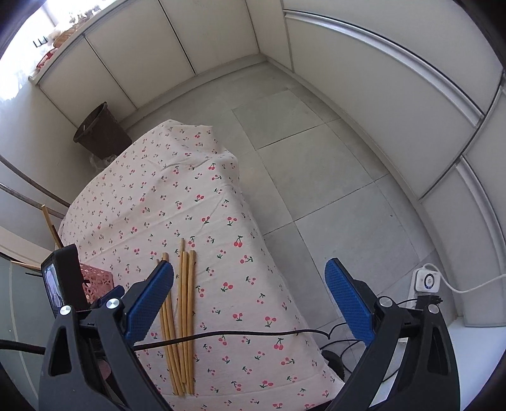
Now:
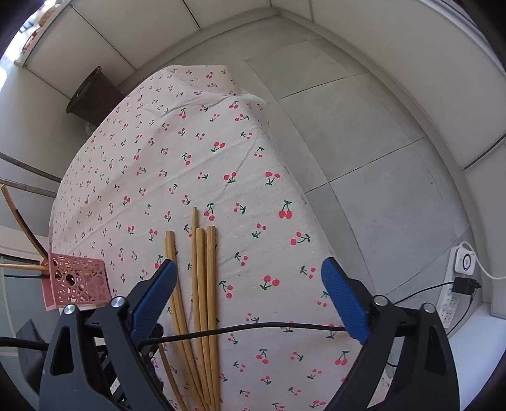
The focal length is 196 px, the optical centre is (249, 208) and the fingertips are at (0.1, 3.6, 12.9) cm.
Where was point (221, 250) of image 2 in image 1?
[198, 266]
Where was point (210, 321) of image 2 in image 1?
[188, 314]
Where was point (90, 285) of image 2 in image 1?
[101, 289]
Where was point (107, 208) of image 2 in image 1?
[117, 234]
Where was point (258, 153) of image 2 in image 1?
[224, 204]
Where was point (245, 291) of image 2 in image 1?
[212, 292]
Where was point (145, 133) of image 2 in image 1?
[149, 181]
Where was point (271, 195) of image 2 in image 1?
[230, 232]
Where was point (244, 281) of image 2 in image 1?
[211, 286]
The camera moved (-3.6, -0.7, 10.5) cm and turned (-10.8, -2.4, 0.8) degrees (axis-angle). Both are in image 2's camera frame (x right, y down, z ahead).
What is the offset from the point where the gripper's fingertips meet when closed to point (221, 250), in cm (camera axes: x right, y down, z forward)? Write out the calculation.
In image 1: (198, 266)
Lens distortion: too large to triangulate
Depth by eye ≈ 18.2 cm
Right of the camera = (x - centre x) × depth / focal length = (221 - 249) × 18.2 / 196 = -2.6 cm
Down from the camera = (y - centre y) × depth / focal length = (250 - 208) × 18.2 / 196 = 3.9 cm
Offset = (right, down, depth) - fingertips = (-2.6, 3.9, 18.2) - (0.1, 3.6, 12.9) = (-2.7, 0.3, 5.3) cm
Between the fingers? no
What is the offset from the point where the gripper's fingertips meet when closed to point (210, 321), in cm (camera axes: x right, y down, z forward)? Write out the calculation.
In image 1: (188, 314)
Lens distortion: too large to triangulate
Depth by eye ≈ 16.4 cm
Right of the camera ≈ -3.8 cm
Down from the camera ≈ 10.9 cm
Offset = (right, down, depth) - fingertips = (-3.8, 10.9, 16.4) - (0.1, 3.6, 12.9) = (-3.9, 7.3, 3.5) cm
Between the fingers? no
